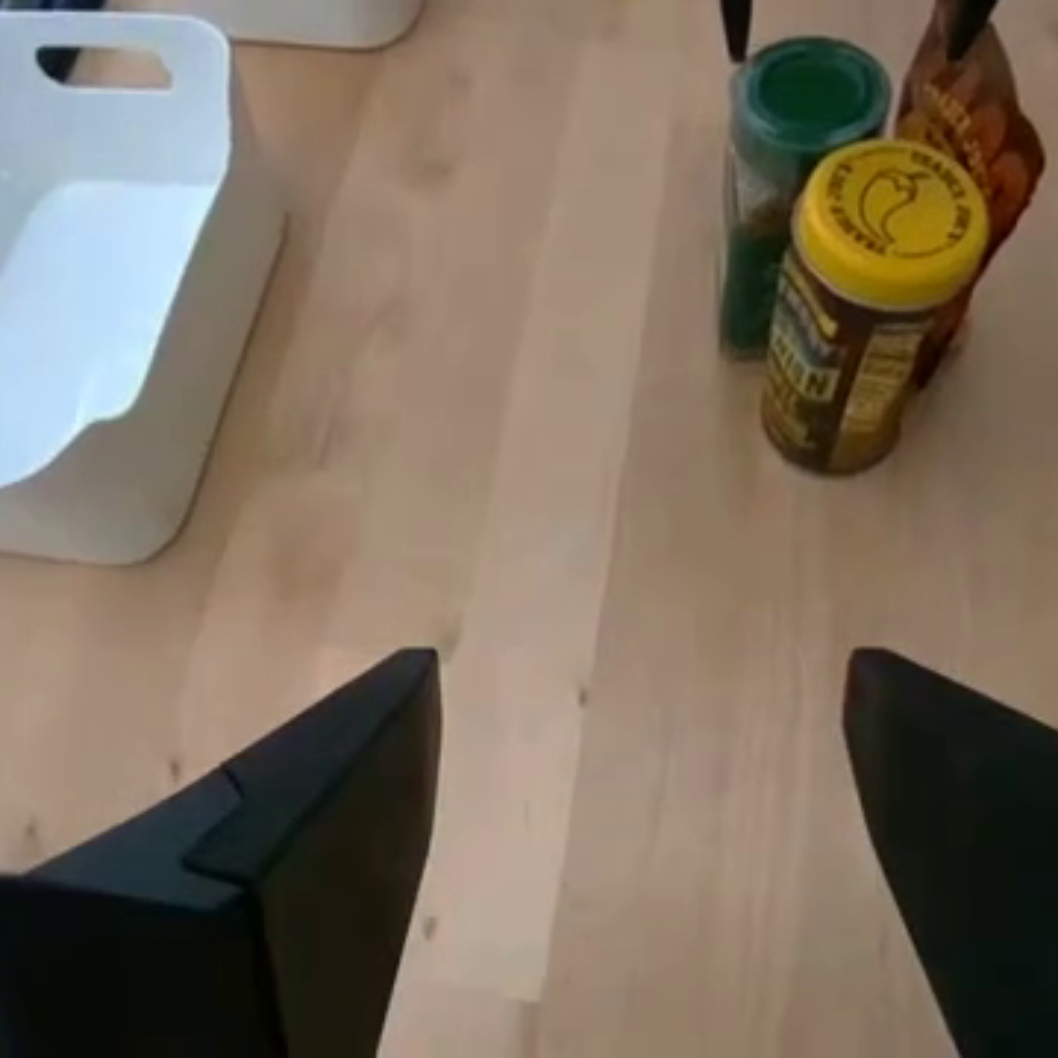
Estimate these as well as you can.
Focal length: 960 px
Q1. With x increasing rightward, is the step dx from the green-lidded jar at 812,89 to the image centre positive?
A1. No.

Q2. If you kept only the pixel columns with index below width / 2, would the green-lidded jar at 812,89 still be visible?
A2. No.

